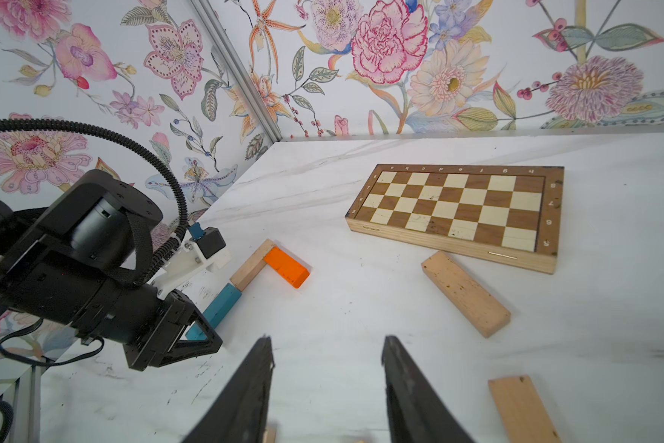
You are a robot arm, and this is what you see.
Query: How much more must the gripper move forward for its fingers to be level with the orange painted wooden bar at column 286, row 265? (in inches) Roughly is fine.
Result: 10
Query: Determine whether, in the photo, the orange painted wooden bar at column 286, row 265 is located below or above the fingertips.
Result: above
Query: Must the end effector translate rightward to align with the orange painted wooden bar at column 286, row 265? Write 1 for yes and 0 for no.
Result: 0
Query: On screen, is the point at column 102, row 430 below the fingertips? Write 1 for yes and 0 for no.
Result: 1
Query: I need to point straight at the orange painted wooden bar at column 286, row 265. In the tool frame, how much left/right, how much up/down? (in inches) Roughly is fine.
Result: 2 left / 6 down
